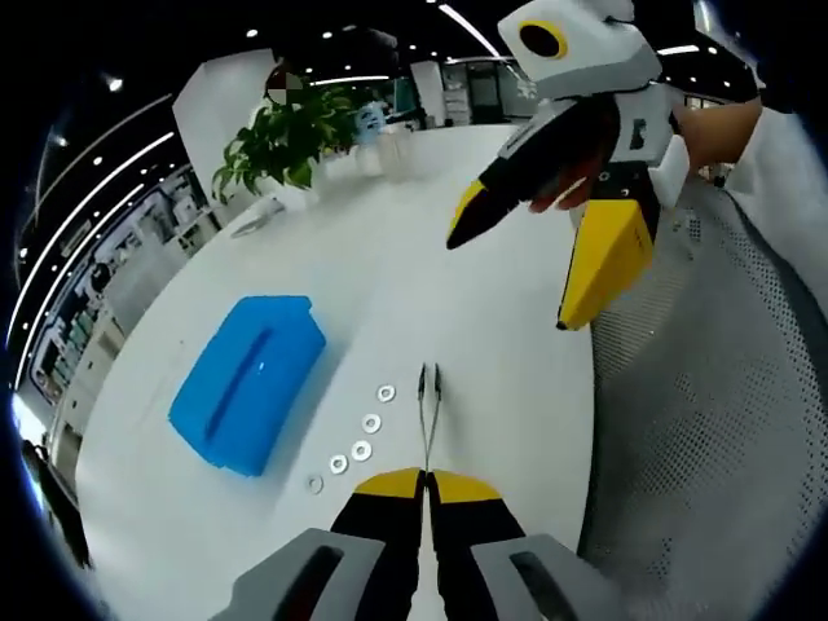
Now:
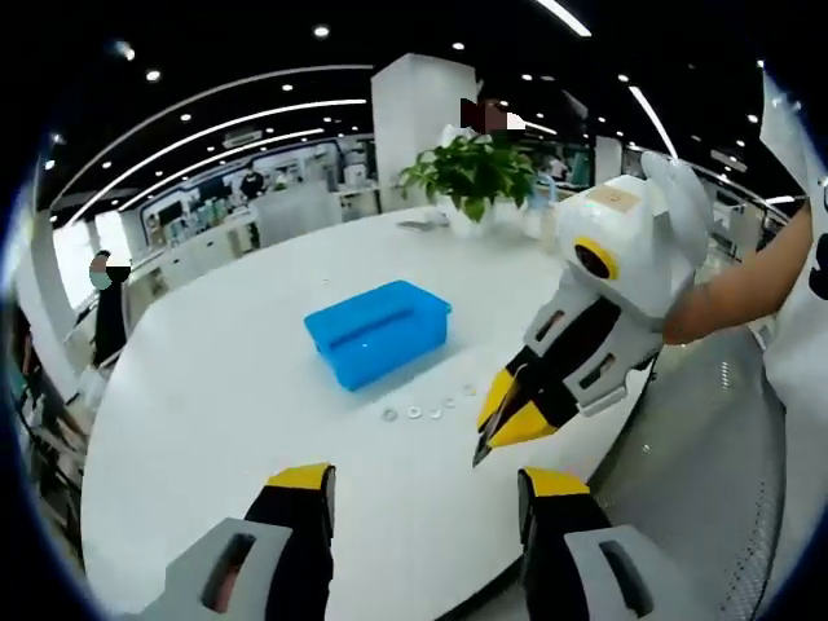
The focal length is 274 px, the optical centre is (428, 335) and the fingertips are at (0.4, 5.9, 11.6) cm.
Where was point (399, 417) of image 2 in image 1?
[325, 481]
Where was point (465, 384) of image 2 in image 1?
[377, 389]
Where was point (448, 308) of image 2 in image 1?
[307, 302]
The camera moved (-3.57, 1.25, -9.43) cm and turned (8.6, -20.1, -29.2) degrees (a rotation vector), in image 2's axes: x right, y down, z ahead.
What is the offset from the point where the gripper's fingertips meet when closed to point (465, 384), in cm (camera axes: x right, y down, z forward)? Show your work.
Same point in image 1: (377, 389)
Lens distortion: small
With the camera's turn undone = (377, 389) rotated by (-8.6, 20.1, 29.2) degrees = (439, 422)
Parallax in y = 422 - 384 = 38 px
Pixels from centre = 422 - 335 = 87 px
Depth = (focal length × move down - pixels from centre × move ahead) / parallax = (274 × 1.25 - 87 × (-9.43)) / 38 = (342.5 - (-820.41)) / 38 = 1162.91 / 38 = 30.6 cm
Right of the camera = (x - centre x) × depth / focal length = (465 - 428) × 30.6 / 274 = 4.1 cm
Down from the camera = (y - centre y) × depth / focal length = (384 - 335) × 30.6 / 274 = 5.5 cm
Offset = (right, down, depth) - fingertips = (4.1, 5.5, 30.6) - (0.4, 5.9, 11.6) = (3.7, -0.4, 19.0) cm
Between the fingers? no
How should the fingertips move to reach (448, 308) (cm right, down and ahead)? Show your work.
Same point in image 1: (307, 302)
Lens distortion: too large to triangulate
Estimated depth ≈ 35.1 cm
Right of the camera = (x - centre x) × depth / focal length = (448 - 428) × 35.1 / 274 = 2.6 cm
Down from the camera = (y - centre y) × depth / focal length = (308 - 335) × 35.1 / 274 = -3.5 cm
Offset = (right, down, depth) - fingertips = (2.6, -3.5, 35.1) - (0.4, 5.9, 11.6) = (2.2, -9.4, 23.5) cm
Between the fingers? no
